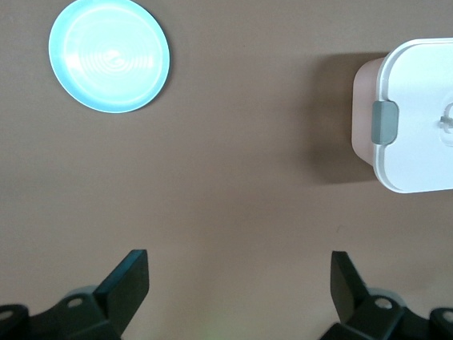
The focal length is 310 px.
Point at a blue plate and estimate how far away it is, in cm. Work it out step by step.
Location: (107, 45)
Opposite edges: (69, 93), (148, 14)
Apparent span = √((148 − 69)² + (93 − 14)²) = 112 px
Physical span ≈ 18.4 cm
Depth = focal length × physical span / apparent span = 310 × 18.4 / 112 = 50.9 cm
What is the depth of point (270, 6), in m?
0.542
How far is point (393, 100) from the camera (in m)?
0.457
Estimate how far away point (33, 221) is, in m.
0.553
